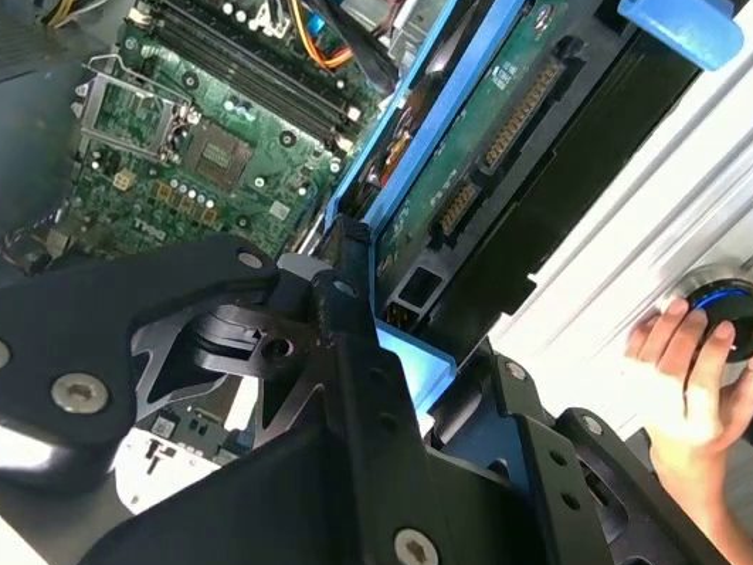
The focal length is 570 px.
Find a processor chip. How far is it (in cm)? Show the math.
Pixel: (217, 155)
Edge pixels: (191, 141), (242, 169)
Span in the image = sqrt((242 - 191)^2 + (169 - 141)^2) = 58 px
Physical span ≈ 4.0 cm
Distance = focal length * physical span / span in the image = 570 * 4.0 / 58 = 39.3 cm
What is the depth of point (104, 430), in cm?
6.5
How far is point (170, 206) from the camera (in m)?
0.429
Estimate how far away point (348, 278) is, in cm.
12.1
